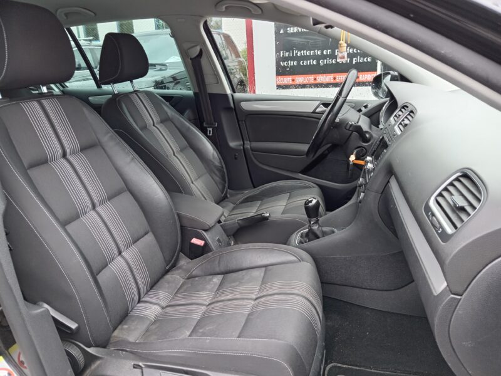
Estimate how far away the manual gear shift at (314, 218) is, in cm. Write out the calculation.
Edges: (312, 197), (312, 241)
True span ≈ 14.9 cm
Span in the image = 241 − 197 = 44 px
Focal length ≈ 360 px
Depth = focal length × true span ÷ span in the image = 360 × 14.9 ÷ 44 = 121.9 cm
